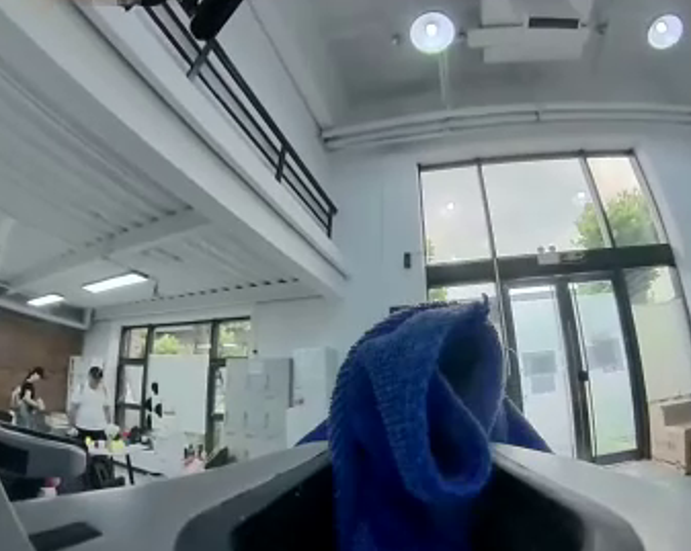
Question: Distance of pixel x=595, y=230 from the lens (metres)? Format: JSON
Answer: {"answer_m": 3.27}

Question: Judging from the image, how far is pixel x=610, y=85 from pixel x=595, y=230 (metres)? Format: JSON
Answer: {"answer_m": 2.67}

Question: Estimate depth: pixel x=298, y=341. I need it in metres. Format: JSON
Answer: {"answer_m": 3.89}

Question: Depth check: which is nearer the camera, pixel x=610, y=85 or pixel x=226, y=203? Format: JSON
Answer: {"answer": "pixel x=226, y=203"}

Question: Give the depth of pixel x=331, y=226 relative to the camera. I need it in metres. Format: JSON
Answer: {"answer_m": 4.25}

Question: What's the distance from my viewpoint to pixel x=673, y=300 (metres)? Format: JSON
Answer: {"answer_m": 2.60}

Question: What is the true 3D distance from pixel x=331, y=226 to pixel x=603, y=250 (metres)? Format: JSON
Answer: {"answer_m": 3.67}

